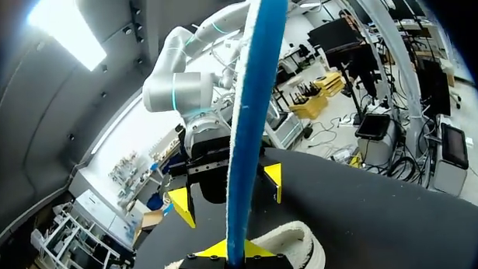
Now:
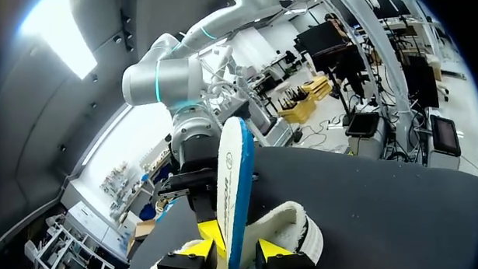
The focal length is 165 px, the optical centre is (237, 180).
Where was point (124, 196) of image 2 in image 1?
[133, 184]
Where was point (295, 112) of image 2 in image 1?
[306, 107]
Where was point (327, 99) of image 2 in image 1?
[339, 96]
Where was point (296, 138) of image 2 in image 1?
[306, 134]
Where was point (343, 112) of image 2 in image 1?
[355, 110]
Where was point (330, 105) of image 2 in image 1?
[342, 102]
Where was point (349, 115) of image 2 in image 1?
[360, 114]
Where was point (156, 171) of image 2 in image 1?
[165, 160]
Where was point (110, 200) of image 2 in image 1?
[118, 188]
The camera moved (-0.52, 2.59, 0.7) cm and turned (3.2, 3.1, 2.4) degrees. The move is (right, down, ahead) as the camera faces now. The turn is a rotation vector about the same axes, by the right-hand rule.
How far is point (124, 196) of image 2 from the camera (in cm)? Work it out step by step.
Match in image 1: (133, 184)
Lens distortion: too large to triangulate
Estimated depth ≈ 376.0 cm
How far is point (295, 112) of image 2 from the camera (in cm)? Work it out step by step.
Match in image 1: (306, 107)
Lens distortion: too large to triangulate
Estimated depth ≈ 189.6 cm
